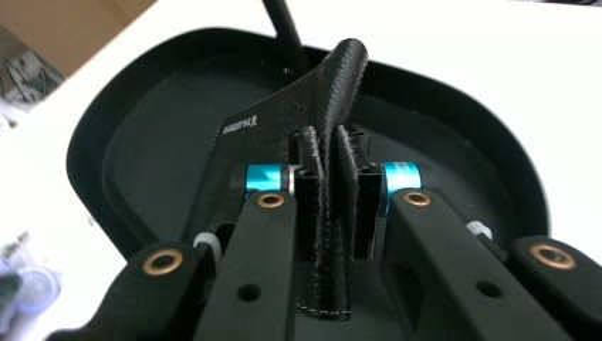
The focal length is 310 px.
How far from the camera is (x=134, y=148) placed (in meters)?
0.238

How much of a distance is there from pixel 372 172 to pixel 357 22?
21.2 centimetres

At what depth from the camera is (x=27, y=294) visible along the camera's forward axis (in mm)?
191

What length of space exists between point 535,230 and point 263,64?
0.643 feet

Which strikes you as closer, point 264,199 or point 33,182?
point 264,199

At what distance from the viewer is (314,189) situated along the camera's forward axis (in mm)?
87

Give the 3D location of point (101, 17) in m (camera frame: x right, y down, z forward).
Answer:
(-0.865, -0.662, 1.331)

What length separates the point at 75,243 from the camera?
0.205 metres

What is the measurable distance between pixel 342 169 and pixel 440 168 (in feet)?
0.240

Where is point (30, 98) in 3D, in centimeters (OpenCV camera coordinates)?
(-140.7, -37.2, 159.6)

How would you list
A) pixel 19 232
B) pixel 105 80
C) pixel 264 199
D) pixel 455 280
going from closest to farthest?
pixel 455 280
pixel 264 199
pixel 19 232
pixel 105 80

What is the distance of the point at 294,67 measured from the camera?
0.187m

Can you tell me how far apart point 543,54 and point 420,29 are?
0.265 feet

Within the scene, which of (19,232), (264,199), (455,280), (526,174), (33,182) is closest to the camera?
(455,280)

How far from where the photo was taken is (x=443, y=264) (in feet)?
0.177

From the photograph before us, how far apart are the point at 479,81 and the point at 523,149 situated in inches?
3.04

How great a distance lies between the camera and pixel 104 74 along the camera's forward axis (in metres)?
0.354

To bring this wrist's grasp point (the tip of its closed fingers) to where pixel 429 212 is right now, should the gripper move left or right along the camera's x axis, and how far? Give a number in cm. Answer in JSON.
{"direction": "right", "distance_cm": 2.0}

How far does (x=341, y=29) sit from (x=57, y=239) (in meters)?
0.265

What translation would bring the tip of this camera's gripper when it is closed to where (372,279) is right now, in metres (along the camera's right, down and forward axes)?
(0.022, 0.040, 0.019)

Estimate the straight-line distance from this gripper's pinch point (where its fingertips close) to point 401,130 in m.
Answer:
0.075

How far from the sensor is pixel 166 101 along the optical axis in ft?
0.845

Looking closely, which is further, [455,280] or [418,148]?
[418,148]

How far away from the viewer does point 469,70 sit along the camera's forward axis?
0.179 meters

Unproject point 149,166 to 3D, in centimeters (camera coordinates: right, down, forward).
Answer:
(-10.8, -0.2, 22.0)

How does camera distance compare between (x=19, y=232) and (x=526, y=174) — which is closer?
(x=526, y=174)

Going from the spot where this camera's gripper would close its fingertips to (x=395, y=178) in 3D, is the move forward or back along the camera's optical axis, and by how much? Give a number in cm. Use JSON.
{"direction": "back", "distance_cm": 2.7}
